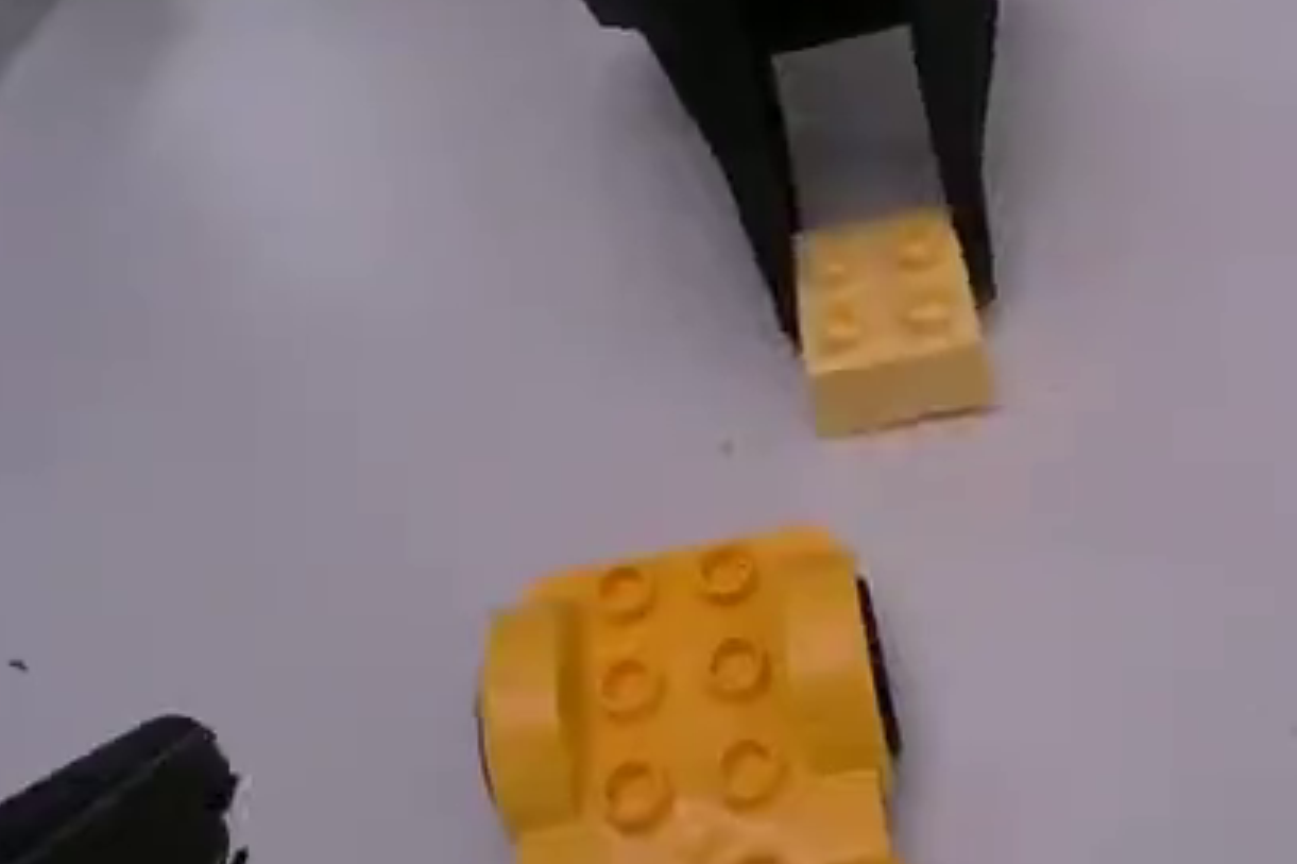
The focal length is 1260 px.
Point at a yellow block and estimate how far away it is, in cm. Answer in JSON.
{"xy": [890, 317], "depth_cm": 22.9}
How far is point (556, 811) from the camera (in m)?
0.171
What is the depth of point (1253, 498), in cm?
21.6
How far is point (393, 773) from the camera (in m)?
0.202
